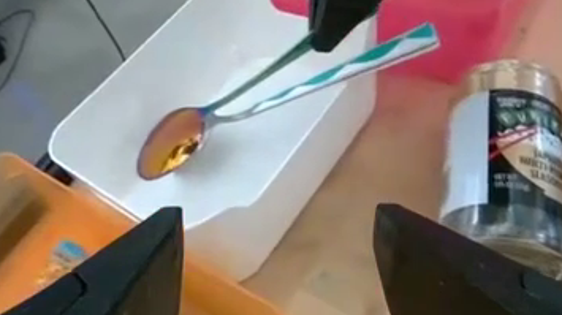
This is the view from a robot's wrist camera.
teleop check: sideways distance from claw to the teal-and-white spoon located at <363, 67>? Tell me briefly.
It comes to 6.7 centimeters to the right.
What's the approach distance from the fingertips to the teal-and-white spoon located at <363, 67>? Tell me briefly.
19.1 centimeters forward.
How far sideways must you move the gripper to be aligned with the jar located at <510, 165>? Tell me briefly.
12.1 centimeters to the right.
